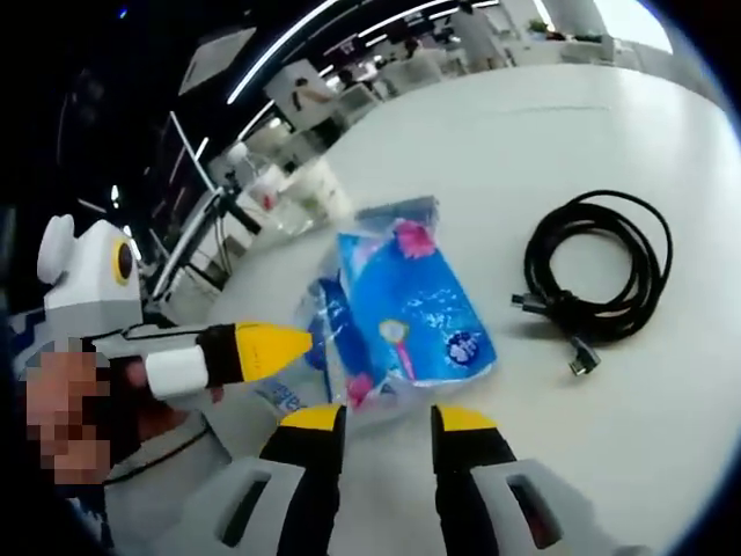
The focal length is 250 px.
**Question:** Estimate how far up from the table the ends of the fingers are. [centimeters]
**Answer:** 1.6 centimeters

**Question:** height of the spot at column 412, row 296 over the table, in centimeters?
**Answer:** 1.9 centimeters

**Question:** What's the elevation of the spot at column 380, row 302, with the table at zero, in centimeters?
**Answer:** 2.8 centimeters

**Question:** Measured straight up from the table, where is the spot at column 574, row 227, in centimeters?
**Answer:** 0.0 centimeters

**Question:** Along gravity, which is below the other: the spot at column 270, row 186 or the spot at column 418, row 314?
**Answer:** the spot at column 418, row 314

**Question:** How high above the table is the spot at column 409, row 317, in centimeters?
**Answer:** 2.0 centimeters

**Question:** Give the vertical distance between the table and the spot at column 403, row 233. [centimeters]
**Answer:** 2.6 centimeters

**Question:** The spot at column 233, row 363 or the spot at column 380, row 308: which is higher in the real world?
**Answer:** the spot at column 233, row 363

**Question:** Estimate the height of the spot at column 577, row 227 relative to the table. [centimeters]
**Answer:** 0.0 centimeters

